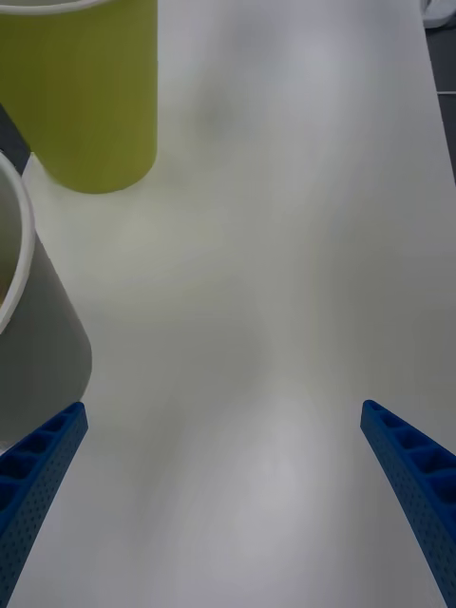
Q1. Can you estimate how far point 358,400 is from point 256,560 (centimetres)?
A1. 18.5 cm

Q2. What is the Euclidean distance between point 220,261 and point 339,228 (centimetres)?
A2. 16.6 cm

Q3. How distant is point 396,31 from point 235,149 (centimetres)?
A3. 43.8 cm

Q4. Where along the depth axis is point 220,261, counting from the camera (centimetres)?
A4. 45.8 cm

